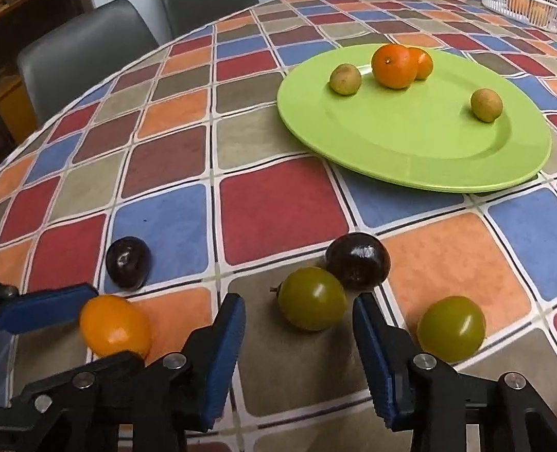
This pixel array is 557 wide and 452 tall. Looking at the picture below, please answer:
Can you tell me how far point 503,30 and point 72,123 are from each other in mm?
714

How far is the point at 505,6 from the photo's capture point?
0.468 meters

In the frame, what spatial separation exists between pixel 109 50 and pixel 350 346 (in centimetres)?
87.9

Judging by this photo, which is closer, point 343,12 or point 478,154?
point 478,154

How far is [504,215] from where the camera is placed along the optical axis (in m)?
0.155

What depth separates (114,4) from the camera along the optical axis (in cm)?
62.8

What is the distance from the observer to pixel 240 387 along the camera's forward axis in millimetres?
123

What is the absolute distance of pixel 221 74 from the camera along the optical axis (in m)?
0.322

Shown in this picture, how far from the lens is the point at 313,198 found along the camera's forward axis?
0.183 meters

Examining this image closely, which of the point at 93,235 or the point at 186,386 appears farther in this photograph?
the point at 93,235

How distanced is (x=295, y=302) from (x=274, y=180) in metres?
0.096

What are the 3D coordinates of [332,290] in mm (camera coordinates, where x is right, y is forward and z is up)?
(21, 121, -25)

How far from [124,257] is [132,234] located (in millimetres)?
42

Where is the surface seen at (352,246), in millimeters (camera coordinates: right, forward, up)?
(31, 131, -9)

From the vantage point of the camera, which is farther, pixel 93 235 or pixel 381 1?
pixel 381 1

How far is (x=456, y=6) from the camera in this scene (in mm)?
499

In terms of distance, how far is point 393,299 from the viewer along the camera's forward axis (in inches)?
5.41

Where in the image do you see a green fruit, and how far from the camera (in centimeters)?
(312, 299), 12.0 centimeters
